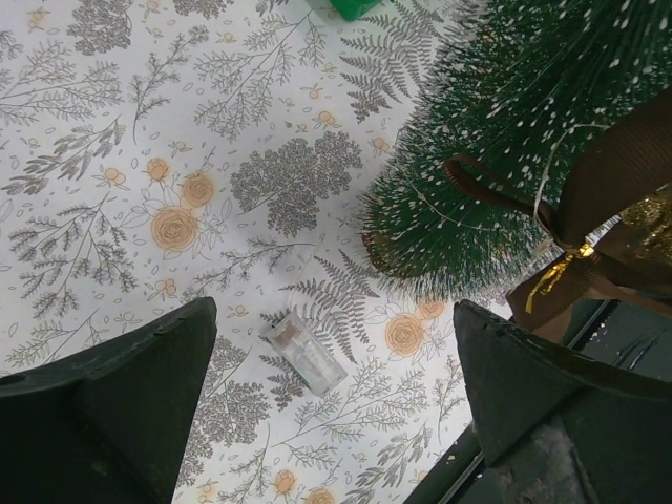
Q1. Determine how far the end effector tips are from the tree seen at (530, 76). (in centimeters) Tell me briefly.
A1. The separation between the fingertips and the tree seen at (530, 76) measures 9.7cm.

Q2. Are the gripper fingertips closer than 20cm to the brown bow?
A2. Yes.

